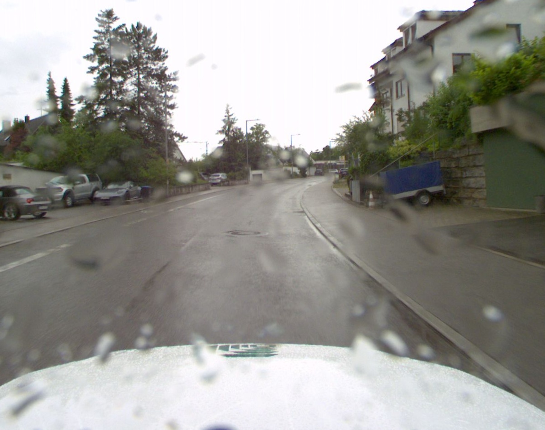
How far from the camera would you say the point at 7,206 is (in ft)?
51.0

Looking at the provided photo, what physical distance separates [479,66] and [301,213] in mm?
8367

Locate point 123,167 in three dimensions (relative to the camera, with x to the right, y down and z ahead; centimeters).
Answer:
(-994, -308, 2827)

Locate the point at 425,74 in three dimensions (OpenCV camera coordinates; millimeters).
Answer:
(10220, -9489, 30436)

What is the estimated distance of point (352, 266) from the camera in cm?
797

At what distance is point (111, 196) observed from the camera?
2354 centimetres

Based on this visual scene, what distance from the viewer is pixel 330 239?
1095 centimetres

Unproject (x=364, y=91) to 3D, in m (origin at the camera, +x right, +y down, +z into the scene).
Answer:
(8.87, -12.05, 43.72)

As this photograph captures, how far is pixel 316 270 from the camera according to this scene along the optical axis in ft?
25.2

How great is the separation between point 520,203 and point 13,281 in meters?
13.7

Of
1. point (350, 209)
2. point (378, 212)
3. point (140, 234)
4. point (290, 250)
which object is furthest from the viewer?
point (350, 209)

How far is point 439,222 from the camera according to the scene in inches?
502

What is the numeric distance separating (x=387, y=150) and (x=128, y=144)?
16.4 m

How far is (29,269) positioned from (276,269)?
4.25 m

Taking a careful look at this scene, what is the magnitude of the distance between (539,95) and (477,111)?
288 centimetres

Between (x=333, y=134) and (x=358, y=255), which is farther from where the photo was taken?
(x=333, y=134)

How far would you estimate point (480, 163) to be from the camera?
629 inches

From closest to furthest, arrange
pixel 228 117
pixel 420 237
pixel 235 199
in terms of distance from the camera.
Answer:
pixel 420 237 → pixel 235 199 → pixel 228 117

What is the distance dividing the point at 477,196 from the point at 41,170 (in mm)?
25348

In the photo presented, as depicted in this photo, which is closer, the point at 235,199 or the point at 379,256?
the point at 379,256

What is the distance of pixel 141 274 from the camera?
23.2ft

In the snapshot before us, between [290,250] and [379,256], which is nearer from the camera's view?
[379,256]

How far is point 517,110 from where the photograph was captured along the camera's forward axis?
13.2 m
